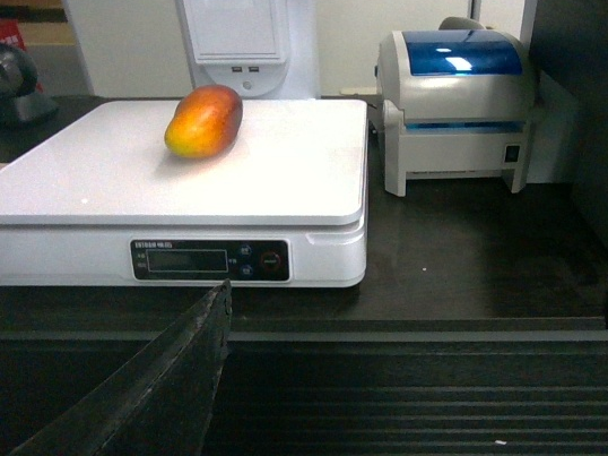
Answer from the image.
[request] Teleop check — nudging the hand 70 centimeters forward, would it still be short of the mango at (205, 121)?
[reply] No.
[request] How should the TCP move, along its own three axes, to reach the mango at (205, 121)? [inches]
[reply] Shift 6.7 inches to the left, 3.4 inches down and 12.9 inches forward.
